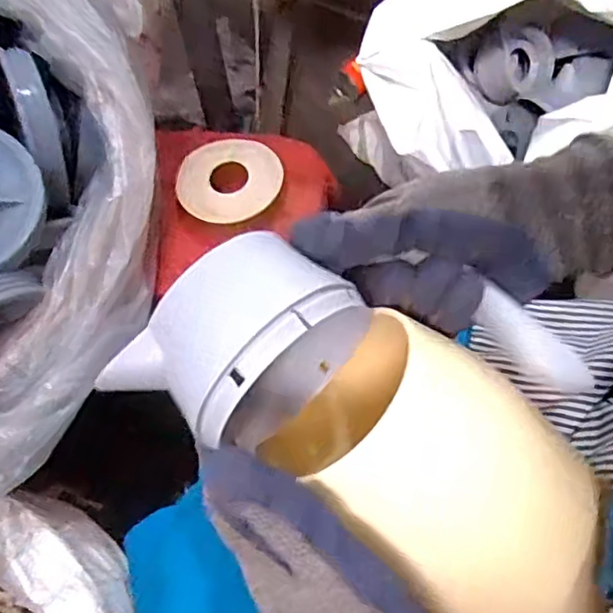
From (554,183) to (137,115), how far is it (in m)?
0.330

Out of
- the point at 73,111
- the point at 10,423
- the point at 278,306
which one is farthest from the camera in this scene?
the point at 73,111

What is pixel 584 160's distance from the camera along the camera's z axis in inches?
11.06

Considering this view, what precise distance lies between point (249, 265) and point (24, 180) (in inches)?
11.39

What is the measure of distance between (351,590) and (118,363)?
0.131 m

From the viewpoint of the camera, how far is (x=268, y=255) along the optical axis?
0.268 metres

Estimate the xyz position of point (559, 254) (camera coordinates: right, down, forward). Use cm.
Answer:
(11.9, -2.4, 28.4)

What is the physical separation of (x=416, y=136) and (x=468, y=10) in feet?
0.464

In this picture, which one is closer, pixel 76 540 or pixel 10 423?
pixel 10 423

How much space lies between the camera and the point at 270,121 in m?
1.185

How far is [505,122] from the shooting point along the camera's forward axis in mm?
783

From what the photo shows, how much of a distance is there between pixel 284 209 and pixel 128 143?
0.171m

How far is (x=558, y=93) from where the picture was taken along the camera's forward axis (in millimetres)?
754

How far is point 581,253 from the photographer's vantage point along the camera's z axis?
284 millimetres

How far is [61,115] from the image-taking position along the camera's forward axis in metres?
0.517

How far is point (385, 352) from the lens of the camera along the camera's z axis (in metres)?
0.364

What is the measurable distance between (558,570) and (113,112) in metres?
0.431

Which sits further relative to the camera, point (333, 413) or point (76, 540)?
point (76, 540)

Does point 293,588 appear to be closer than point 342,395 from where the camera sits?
Yes

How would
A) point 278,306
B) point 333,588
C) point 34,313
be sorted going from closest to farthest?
point 333,588 < point 278,306 < point 34,313

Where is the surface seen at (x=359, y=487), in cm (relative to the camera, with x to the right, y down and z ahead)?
(2.2, 7.4, 24.8)

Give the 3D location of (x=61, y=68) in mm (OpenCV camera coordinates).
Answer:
(-200, -194, 492)

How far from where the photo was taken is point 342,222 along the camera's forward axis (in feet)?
0.946
